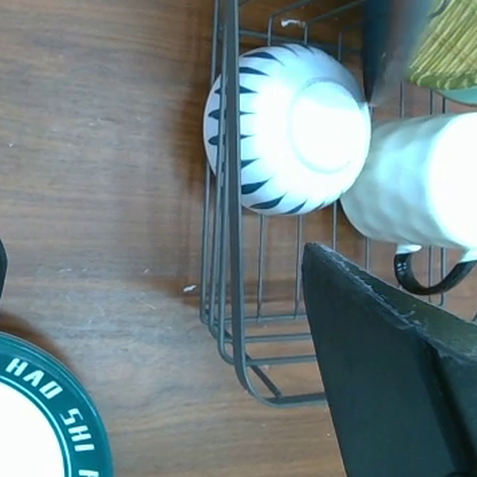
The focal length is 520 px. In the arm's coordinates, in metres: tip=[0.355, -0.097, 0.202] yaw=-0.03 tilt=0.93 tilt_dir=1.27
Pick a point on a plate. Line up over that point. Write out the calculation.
Plate: at (32, 428)
Going straight down, the gripper lands at: (60, 215)
Error right in the image ~ -0.016 m
Error up in the image ~ -0.125 m
Image right, in the arm's axes = (cos(yaw), sin(yaw)) = (cos(-0.03), sin(-0.03)) = (1.000, -0.030)
Image up, in the arm's axes = (-sin(yaw), cos(yaw)) = (0.030, 1.000)
Move = error right * image right + error up * image up = -0.016 * (1.000, -0.030) + (-0.125) * (0.030, 1.000) = (-0.020, -0.125) m
Goal = tip + move = (0.355, -0.097) + (-0.020, -0.125) = (0.335, -0.222) m
Distance to move = sqrt((-0.020)**2 + (-0.125)**2) = 0.127 m
Lined up to begin with (within 0.02 m)? 0.127 >= 0.02, so no
